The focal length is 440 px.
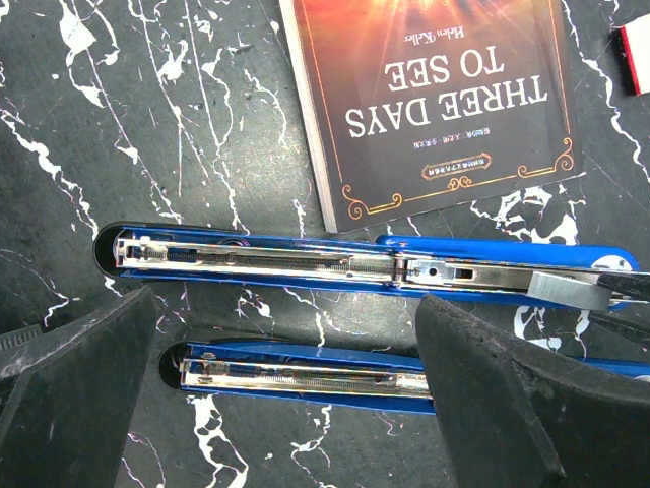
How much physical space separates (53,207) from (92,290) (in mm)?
45

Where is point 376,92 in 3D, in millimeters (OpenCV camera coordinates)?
(25, -74, 217)

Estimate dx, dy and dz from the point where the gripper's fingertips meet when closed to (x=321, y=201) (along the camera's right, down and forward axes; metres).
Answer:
(0.012, -0.040, 0.069)

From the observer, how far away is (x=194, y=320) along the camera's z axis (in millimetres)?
225

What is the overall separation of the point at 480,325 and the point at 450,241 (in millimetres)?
129

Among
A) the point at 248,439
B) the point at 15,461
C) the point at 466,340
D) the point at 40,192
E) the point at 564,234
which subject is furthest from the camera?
the point at 564,234

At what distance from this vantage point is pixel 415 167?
22.6 centimetres

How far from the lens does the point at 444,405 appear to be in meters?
0.125

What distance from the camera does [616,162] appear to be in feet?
0.853

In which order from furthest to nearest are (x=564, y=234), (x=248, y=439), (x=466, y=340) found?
(x=564, y=234)
(x=248, y=439)
(x=466, y=340)

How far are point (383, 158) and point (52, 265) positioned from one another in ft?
0.572

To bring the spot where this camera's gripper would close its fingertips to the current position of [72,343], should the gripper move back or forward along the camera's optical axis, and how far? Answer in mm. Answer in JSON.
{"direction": "back", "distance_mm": 57}

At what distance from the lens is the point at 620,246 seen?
265 mm

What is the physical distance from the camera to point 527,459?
8.3 cm

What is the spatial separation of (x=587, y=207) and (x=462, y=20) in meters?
0.125

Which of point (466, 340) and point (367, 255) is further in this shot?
point (367, 255)

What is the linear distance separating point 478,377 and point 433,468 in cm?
18.4

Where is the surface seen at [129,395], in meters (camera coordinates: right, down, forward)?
(-0.057, 0.044, 0.123)

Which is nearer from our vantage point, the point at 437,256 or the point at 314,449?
the point at 437,256

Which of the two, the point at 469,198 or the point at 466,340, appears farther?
the point at 469,198

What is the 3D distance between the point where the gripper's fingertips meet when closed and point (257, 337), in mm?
90

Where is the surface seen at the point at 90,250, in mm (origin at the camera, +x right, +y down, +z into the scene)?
(-118, 3, 212)

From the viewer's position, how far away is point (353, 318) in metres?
0.240

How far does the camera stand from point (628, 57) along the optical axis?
0.248 m

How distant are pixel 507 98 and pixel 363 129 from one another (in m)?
0.081

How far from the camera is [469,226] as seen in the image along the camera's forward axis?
24.8cm

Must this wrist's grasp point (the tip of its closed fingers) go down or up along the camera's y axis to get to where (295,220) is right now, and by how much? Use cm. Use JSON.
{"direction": "up", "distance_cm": 3.2}
